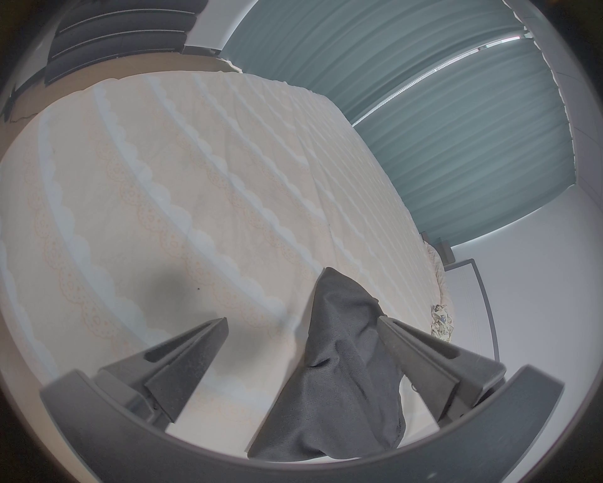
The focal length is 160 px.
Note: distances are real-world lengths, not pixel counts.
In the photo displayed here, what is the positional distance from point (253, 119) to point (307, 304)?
296 millimetres

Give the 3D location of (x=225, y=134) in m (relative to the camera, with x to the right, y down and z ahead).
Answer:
(-0.099, -0.141, 0.179)

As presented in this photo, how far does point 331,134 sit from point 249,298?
58.7 centimetres

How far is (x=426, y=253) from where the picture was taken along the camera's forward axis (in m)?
1.23

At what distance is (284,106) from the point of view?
1.107ft

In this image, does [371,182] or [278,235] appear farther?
[371,182]

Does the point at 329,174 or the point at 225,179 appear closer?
the point at 225,179

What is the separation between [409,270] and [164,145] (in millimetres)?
747

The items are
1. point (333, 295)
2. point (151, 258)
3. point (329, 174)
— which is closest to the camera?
point (151, 258)

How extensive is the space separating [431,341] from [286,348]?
0.12 meters

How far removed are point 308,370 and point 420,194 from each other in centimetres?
183.6

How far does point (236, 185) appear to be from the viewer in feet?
0.54

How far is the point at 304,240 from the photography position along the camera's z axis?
0.21 m

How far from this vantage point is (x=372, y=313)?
8.07 inches

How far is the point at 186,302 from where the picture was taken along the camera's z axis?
0.320 ft

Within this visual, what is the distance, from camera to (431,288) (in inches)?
34.59

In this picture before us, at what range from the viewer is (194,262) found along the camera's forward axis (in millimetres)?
112

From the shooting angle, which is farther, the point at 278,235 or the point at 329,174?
the point at 329,174

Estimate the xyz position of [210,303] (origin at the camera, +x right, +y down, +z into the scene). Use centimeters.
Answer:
(-6.8, 4.7, 11.0)

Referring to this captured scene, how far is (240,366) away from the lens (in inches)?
4.08

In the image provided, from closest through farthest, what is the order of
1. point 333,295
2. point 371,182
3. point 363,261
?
point 333,295 < point 363,261 < point 371,182

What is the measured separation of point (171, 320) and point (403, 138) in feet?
5.59

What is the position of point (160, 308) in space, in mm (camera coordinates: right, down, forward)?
(-94, 44, 84)
